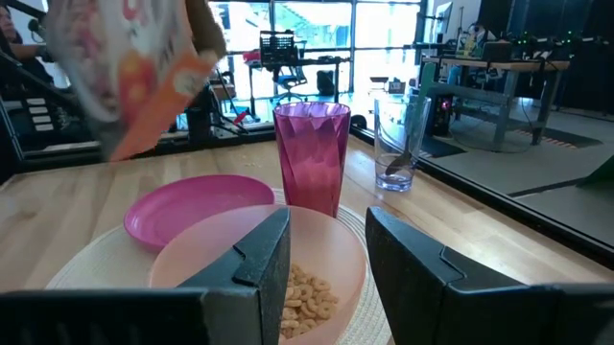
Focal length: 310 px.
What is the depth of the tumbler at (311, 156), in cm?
36.3
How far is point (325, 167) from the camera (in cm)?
34.8
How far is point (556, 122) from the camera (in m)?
3.911
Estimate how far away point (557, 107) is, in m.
4.253
